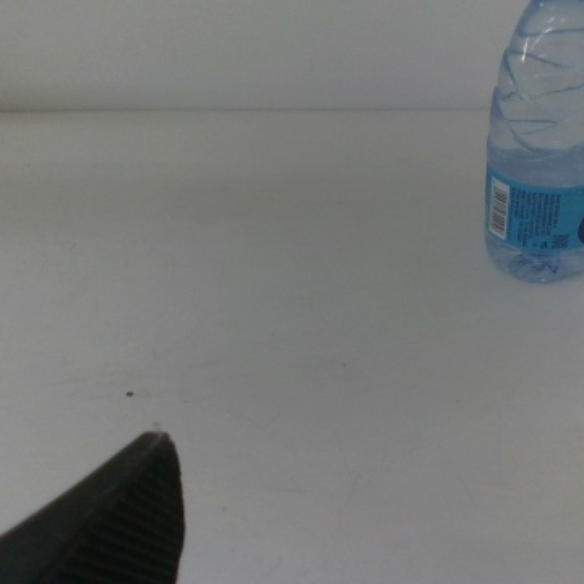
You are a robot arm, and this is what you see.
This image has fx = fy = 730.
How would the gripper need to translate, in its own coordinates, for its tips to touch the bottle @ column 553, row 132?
right 3.3 inches; up 0.8 inches; forward 10.2 inches
